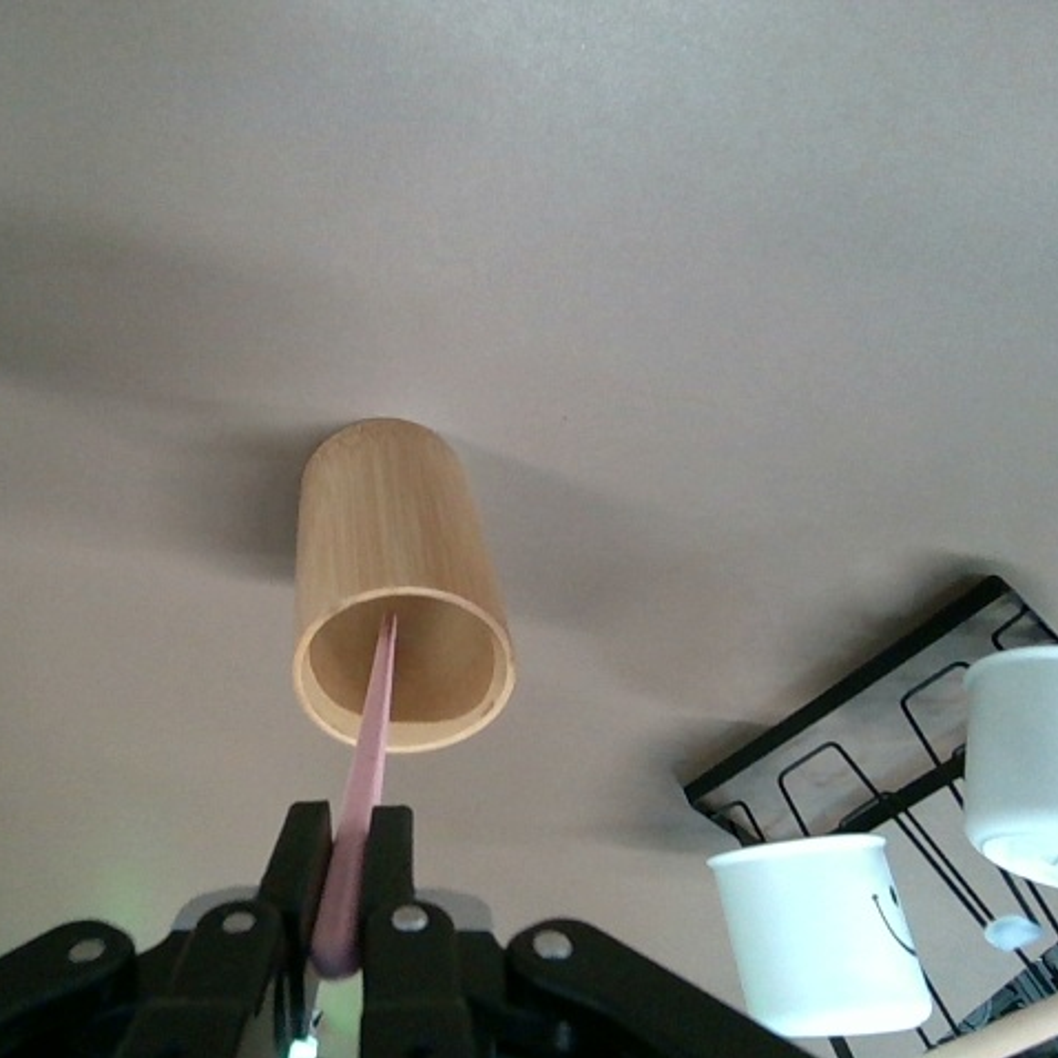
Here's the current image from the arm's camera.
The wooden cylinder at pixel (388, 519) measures 7.3 cm across.
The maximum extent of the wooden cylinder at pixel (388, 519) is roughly 14.1 cm.
